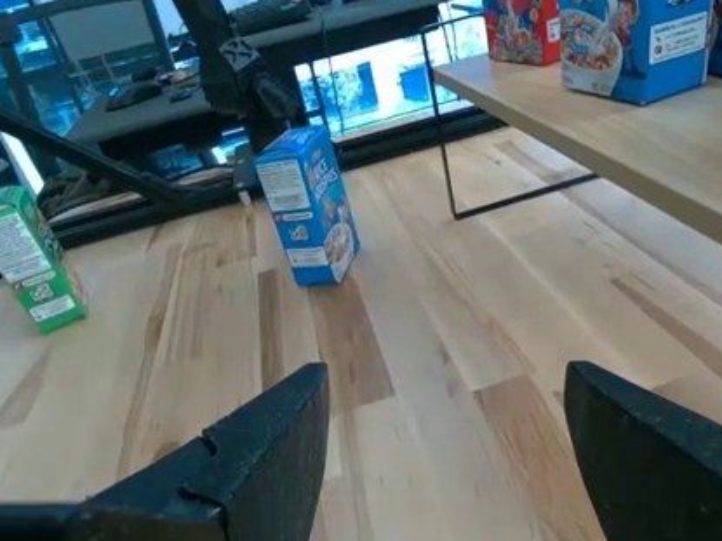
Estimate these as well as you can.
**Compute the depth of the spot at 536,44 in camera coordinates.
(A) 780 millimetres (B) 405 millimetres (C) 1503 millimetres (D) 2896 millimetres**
(B)

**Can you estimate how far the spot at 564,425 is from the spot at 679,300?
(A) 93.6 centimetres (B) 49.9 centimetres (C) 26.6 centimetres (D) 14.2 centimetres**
(D)

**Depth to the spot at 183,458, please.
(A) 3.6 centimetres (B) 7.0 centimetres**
(B)

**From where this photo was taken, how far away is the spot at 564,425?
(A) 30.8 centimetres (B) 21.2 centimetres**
(A)

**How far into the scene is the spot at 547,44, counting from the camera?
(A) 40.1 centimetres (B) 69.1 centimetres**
(A)

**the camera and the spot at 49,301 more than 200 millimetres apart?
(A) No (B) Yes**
(B)

